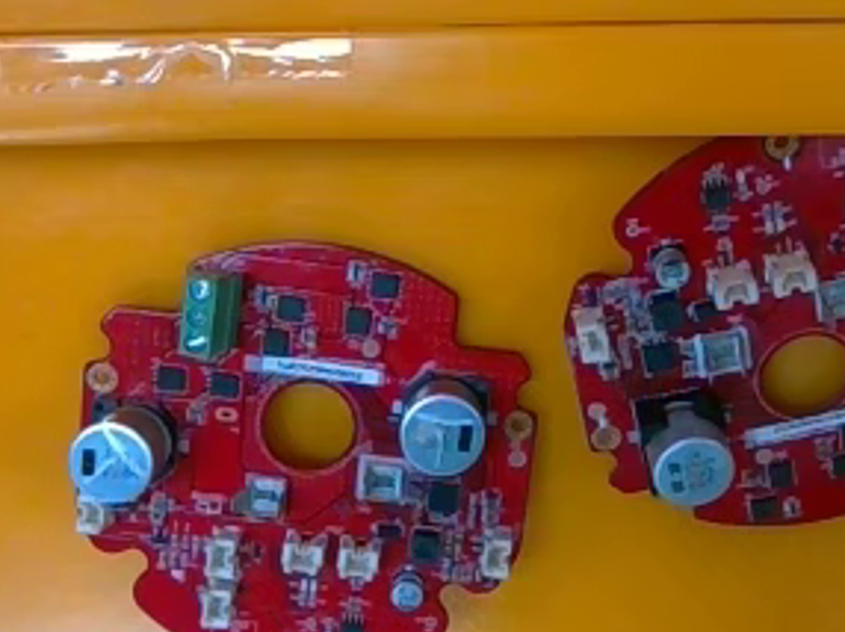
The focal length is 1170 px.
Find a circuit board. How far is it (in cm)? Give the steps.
Location: (226, 544)
Endpoints: (82, 428), (527, 487)
Span in the image = √((527 − 82)² + (487 − 428)²) = 449 px
Actual span ≈ 8.8 cm
Depth = focal length × actual span / span in the image = 1170 × 8.8 / 449 = 22.9 cm
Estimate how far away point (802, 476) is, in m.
0.243
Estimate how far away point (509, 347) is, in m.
0.236
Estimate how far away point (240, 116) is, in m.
0.159
